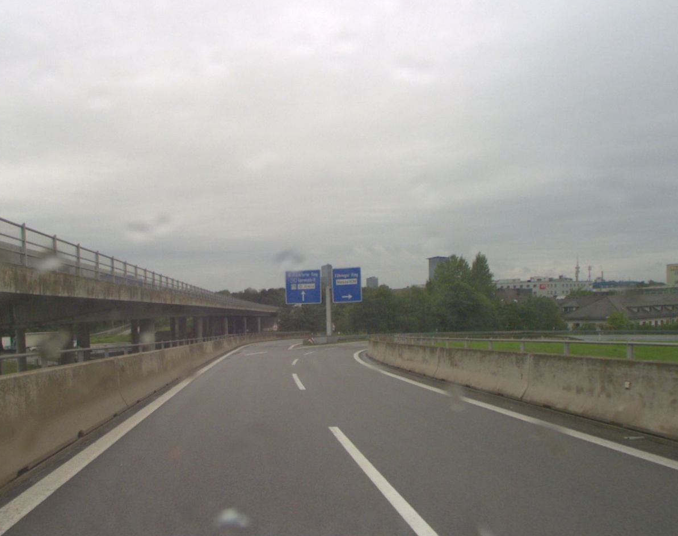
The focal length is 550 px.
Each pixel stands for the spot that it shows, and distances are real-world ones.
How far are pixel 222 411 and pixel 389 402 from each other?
3.76 m

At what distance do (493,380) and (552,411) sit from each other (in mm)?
2950

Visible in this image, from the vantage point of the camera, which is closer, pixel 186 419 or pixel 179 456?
pixel 179 456

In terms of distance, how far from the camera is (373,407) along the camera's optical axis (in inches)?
431

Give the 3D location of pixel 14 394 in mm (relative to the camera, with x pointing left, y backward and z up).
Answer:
(3563, -5401, -1347)

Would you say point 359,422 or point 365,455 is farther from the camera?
point 359,422

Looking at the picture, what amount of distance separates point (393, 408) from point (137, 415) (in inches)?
194

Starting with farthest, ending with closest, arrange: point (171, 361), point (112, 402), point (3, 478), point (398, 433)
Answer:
point (171, 361), point (112, 402), point (398, 433), point (3, 478)

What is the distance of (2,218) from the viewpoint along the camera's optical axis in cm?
1235

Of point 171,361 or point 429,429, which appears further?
point 171,361

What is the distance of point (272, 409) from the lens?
1066cm

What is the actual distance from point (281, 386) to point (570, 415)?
24.2 ft

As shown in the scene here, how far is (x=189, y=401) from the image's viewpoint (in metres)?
11.6

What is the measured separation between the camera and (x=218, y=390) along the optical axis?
1432 centimetres

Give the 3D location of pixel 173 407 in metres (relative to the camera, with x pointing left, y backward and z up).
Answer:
(3.39, -10.59, -2.79)

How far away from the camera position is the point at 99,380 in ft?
28.3

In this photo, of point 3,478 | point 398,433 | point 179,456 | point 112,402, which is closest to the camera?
point 3,478

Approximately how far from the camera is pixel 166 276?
3532cm

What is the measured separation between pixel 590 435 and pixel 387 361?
56.7ft

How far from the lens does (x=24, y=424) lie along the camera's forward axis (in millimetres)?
5530

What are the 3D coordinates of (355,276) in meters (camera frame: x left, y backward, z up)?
(-1.47, -71.23, -1.14)

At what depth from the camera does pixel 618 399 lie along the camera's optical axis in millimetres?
9473

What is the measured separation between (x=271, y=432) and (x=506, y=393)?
663 cm
